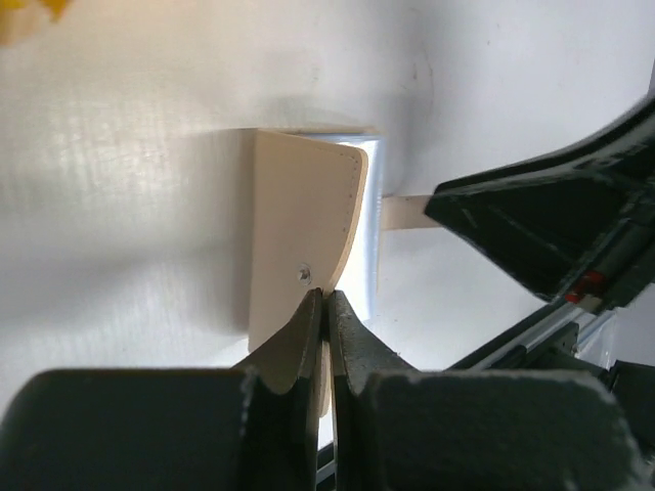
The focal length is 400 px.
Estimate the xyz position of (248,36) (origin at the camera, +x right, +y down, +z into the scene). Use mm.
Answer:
(-35, -93, 172)

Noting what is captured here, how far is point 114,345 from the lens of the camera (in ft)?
0.533

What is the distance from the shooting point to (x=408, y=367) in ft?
0.257

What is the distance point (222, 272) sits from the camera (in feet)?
0.615

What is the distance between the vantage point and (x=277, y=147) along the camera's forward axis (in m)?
0.169

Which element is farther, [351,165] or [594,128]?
[594,128]

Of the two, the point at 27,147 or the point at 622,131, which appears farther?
the point at 622,131

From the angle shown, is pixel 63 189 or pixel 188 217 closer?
pixel 63 189

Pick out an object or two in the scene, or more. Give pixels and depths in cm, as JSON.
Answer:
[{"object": "small snap button", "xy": [303, 273], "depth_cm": 16.0}]

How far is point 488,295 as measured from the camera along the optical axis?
1.193 ft

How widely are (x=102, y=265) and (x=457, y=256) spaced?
24.9 centimetres

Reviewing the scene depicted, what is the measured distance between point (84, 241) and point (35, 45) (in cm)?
6.6

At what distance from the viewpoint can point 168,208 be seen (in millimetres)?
165

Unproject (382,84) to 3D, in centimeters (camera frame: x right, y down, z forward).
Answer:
(2.9, -9.5, 22.7)

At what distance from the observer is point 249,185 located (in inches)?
7.35

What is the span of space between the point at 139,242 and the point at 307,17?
0.128 metres

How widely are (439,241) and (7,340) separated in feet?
0.827

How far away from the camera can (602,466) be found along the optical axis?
2.9 cm
